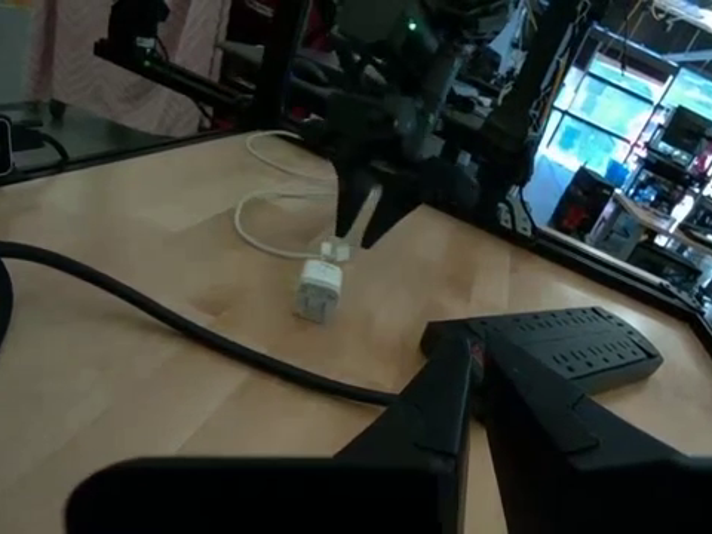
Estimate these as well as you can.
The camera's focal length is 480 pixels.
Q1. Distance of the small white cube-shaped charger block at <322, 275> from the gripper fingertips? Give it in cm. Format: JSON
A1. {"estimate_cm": 27.0}

